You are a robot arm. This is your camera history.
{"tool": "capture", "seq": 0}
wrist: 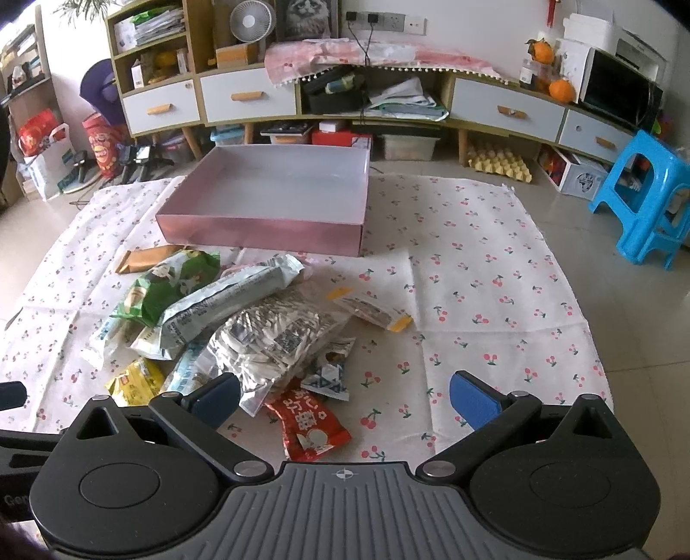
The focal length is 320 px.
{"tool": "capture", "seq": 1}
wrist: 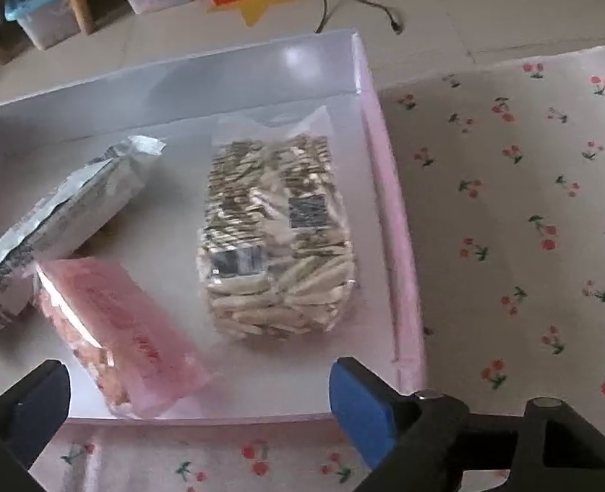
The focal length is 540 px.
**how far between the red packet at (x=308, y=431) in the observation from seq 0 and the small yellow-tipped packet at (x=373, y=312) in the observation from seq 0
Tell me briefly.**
12.0 cm or so.

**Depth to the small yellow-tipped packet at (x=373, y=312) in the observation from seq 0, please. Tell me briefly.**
Roughly 28.5 cm.

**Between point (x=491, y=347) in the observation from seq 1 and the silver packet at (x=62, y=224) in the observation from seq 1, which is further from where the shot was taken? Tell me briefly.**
The silver packet at (x=62, y=224) in the observation from seq 1 is more distant.

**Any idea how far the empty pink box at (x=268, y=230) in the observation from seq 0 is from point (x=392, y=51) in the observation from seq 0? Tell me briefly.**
Straight line: 97.0 cm.

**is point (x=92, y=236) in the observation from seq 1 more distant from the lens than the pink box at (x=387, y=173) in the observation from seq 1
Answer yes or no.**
yes

